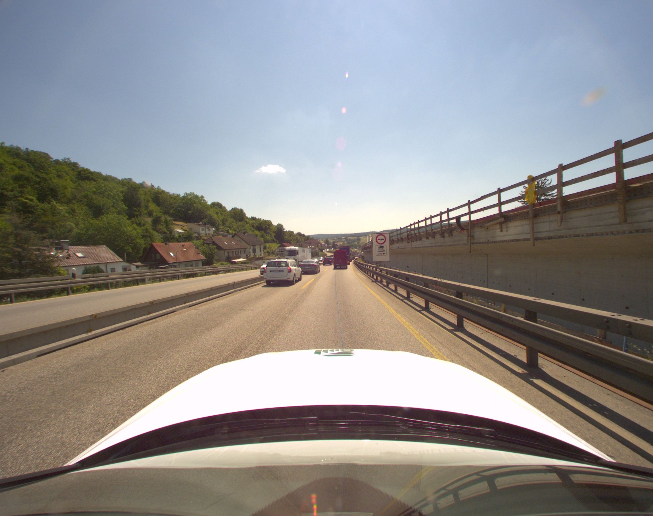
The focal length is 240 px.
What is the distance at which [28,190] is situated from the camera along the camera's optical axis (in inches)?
2333

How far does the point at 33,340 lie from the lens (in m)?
3.98

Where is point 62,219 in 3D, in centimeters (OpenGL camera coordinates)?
(-5723, 773, -5209)

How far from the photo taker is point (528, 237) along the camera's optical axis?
30.1 feet

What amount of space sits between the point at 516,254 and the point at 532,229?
285 centimetres

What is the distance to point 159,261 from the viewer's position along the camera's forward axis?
54589 mm

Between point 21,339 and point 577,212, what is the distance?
42.6 feet

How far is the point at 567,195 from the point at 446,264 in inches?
441

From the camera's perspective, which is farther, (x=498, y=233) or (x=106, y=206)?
(x=106, y=206)

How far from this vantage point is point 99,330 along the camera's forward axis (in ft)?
16.5

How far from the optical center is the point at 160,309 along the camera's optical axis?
267 inches

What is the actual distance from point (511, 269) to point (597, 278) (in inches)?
149

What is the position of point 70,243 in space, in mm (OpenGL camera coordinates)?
(-52115, 2560, -48916)

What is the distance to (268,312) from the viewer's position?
711 cm

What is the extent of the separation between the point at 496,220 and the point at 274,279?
11.0m

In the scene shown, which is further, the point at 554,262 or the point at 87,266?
the point at 87,266

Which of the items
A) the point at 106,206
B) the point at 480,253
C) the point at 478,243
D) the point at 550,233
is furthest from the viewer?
the point at 106,206

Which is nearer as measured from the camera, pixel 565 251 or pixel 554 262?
pixel 565 251

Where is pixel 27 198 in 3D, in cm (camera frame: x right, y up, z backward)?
(-6558, 1228, -5271)

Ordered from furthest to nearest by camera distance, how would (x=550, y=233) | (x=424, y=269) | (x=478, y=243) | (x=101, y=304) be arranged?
(x=424, y=269) → (x=478, y=243) → (x=101, y=304) → (x=550, y=233)

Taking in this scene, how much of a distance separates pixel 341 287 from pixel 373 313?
6256 millimetres

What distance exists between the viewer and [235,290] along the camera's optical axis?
11.6 meters

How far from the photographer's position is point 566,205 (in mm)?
7676
